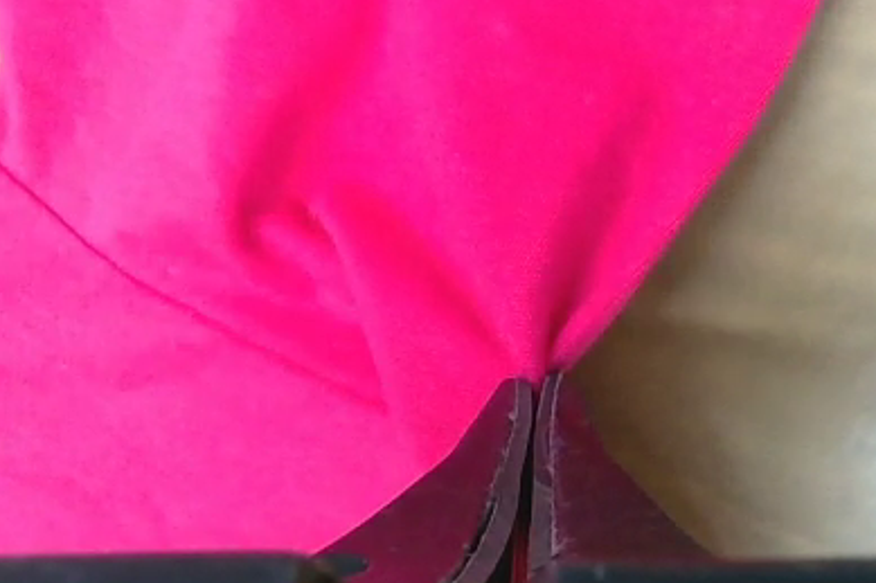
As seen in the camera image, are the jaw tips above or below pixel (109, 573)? The jaw tips appear above pixel (109, 573) in the camera image.
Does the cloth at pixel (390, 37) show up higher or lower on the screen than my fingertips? The cloth at pixel (390, 37) is higher in the image.
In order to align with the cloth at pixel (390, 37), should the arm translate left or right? Easy: left.
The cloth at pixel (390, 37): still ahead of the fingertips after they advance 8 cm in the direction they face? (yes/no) No
